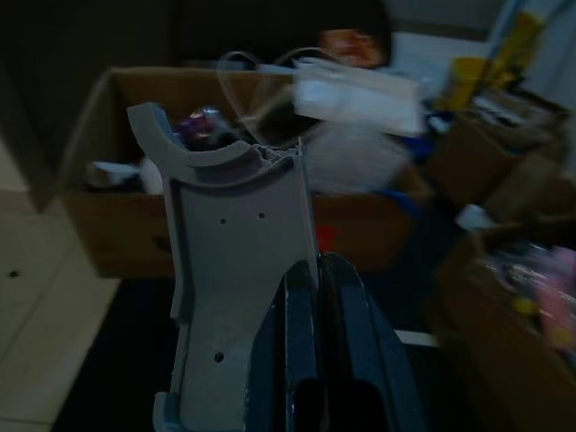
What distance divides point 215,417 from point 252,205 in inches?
2.55

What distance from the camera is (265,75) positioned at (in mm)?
641

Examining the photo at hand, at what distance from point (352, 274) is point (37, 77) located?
114.4 centimetres

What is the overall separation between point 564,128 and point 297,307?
127.6cm

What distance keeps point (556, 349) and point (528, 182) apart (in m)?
0.522

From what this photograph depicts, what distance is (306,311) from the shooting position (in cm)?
7.8

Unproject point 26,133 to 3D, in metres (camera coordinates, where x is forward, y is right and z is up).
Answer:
(1.007, -0.693, 0.219)

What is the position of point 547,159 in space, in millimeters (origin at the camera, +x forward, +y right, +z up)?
(953, 646, 141)

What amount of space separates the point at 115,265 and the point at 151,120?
1.412 ft

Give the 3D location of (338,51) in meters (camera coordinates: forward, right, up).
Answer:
(0.608, 0.079, 0.261)

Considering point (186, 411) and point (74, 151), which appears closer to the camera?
point (186, 411)

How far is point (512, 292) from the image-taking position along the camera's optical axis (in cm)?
62.2

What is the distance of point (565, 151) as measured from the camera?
41.65 inches

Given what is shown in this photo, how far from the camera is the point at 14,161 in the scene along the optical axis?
101.4 centimetres

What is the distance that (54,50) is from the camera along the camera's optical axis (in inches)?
35.69

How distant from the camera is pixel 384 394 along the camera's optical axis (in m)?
0.063

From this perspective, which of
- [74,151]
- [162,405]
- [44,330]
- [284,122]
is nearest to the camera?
[162,405]

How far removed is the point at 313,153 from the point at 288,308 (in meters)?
0.433

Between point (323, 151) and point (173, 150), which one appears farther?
point (323, 151)

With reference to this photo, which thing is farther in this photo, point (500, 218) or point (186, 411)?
point (500, 218)

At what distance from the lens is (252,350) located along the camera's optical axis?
0.244 ft

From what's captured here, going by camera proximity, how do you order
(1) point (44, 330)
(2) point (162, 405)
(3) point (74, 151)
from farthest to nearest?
(1) point (44, 330)
(3) point (74, 151)
(2) point (162, 405)

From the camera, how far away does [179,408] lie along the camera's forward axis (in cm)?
11.7
